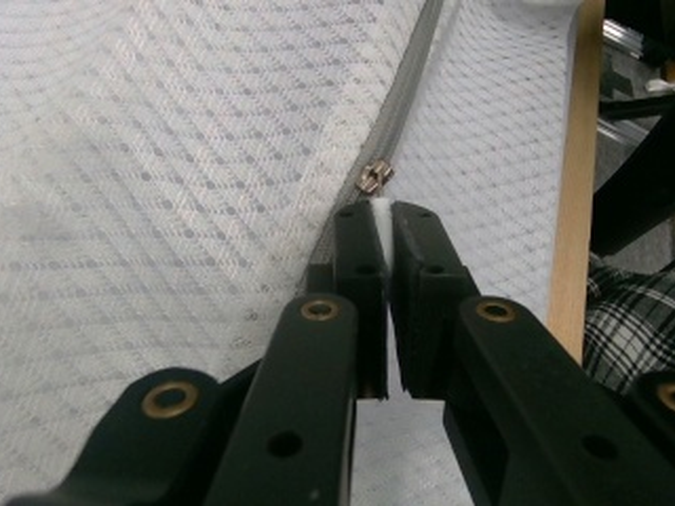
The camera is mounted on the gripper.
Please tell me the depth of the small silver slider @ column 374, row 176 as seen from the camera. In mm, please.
Maybe 165 mm.
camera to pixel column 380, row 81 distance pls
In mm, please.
Roughly 179 mm.
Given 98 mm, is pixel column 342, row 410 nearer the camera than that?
yes
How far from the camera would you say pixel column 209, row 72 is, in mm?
Roughly 163 mm from the viewpoint.
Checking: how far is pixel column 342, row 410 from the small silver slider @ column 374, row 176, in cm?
Around 11.9 cm, point to point.
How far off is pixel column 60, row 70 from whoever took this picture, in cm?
15.0 cm, roughly.
